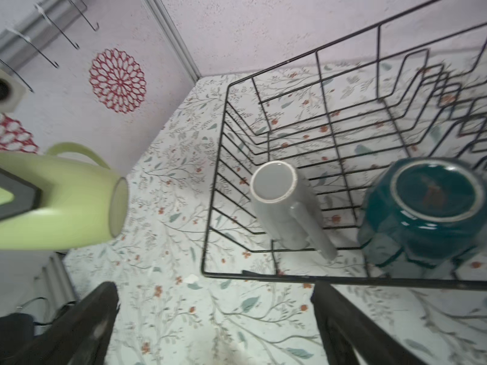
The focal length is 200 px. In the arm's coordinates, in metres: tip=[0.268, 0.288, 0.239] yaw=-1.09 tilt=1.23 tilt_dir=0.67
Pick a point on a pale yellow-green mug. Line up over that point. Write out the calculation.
Pale yellow-green mug: pixel (79, 214)
Going straight down, the gripper lands at: (304, 336)
Error right in the image ≈ -0.116 m
Error up in the image ≈ 0.065 m
Image right, in the arm's axes = (cos(yaw), sin(yaw)) = (cos(-1.09), sin(-1.09)) = (0.462, -0.887)
Image up, in the arm's axes = (-sin(yaw), cos(yaw)) = (0.887, 0.462)
Move = error right · image right + error up · image up = -0.116 · (0.462, -0.887) + 0.065 · (0.887, 0.462) = (0.004, 0.133) m
Goal = tip + move = (0.268, 0.288) + (0.004, 0.133) = (0.272, 0.421) m
Length of the move = √(0.004² + 0.133²) = 0.133 m
Lined up to begin with (within 0.02 m)? 0.133 ≥ 0.02, so no
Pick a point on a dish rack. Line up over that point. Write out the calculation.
Dish rack: pixel (338, 118)
Going straight down, the gripper lands at: (304, 336)
Error right in the image ≈ 0.151 m
Error up in the image ≈ 0.301 m
Image right, in the arm's axes = (cos(yaw), sin(yaw)) = (cos(-1.09), sin(-1.09)) = (0.462, -0.887)
Image up, in the arm's axes = (-sin(yaw), cos(yaw)) = (0.887, 0.462)
Move = error right · image right + error up · image up = 0.151 · (0.462, -0.887) + 0.301 · (0.887, 0.462) = (0.337, 0.005) m
Goal = tip + move = (0.268, 0.288) + (0.337, 0.005) = (0.605, 0.293) m
Length of the move = √(0.337² + 0.005²) = 0.337 m
Lined up to begin with (within 0.02 m)? 0.337 ≥ 0.02, so no
